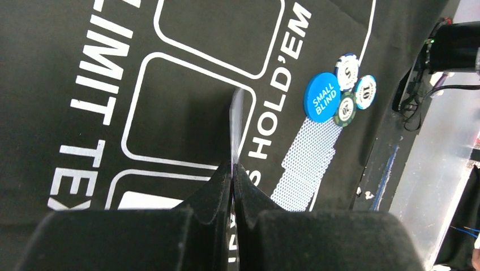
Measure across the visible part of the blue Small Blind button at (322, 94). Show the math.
True size ~ 5.0 cm
Edges: (322, 73), (322, 122)
Apparent size = 122 - 73 = 49 px
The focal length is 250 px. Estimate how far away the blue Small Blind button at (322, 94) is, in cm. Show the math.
Depth = focal length * true size / apparent size = 250 * 5.0 / 49 = 25.5 cm
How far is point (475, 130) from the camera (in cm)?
59.8
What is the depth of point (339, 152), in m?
0.29
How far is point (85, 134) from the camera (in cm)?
14.2
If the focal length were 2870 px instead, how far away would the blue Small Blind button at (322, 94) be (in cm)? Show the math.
Depth = focal length * true size / apparent size = 2870 * 5.0 / 49 = 292.9 cm
